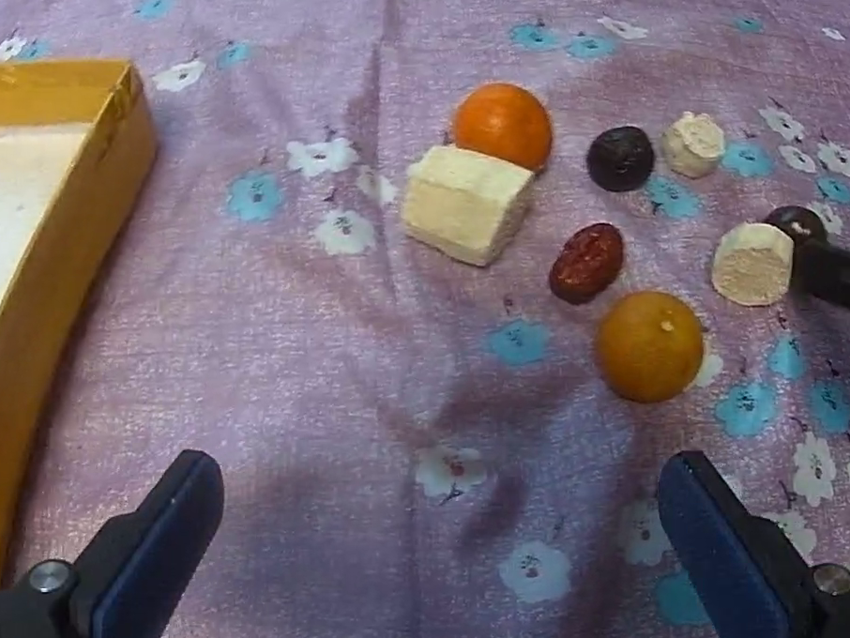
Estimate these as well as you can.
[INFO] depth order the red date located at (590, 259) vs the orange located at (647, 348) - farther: the red date
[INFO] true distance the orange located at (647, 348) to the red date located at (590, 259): 1.5 in
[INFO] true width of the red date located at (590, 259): 0.7 in
